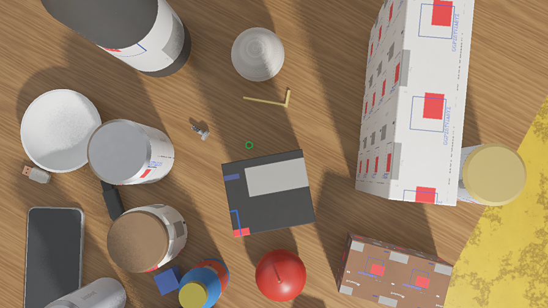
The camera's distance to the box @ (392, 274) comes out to 592mm.
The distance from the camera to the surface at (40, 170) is 686mm.
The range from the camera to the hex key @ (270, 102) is 676mm.
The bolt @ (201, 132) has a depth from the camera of 674mm.
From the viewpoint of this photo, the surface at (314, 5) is 682mm away.
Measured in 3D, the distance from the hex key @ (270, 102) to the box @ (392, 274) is 262mm.
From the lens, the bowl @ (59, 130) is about 692mm away.
